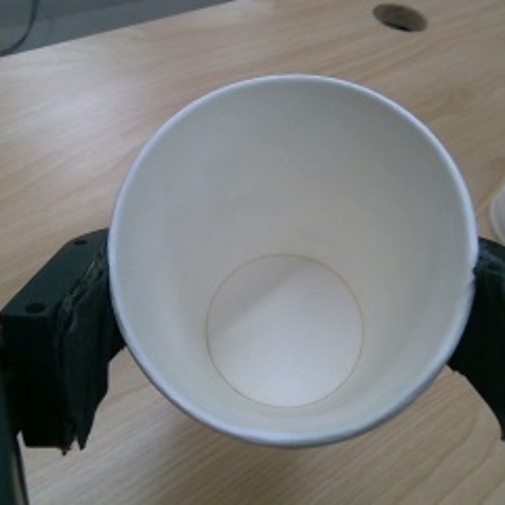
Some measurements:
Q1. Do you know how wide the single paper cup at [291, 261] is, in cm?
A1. around 6.9 cm

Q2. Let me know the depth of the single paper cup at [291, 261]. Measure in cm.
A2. around 14.9 cm

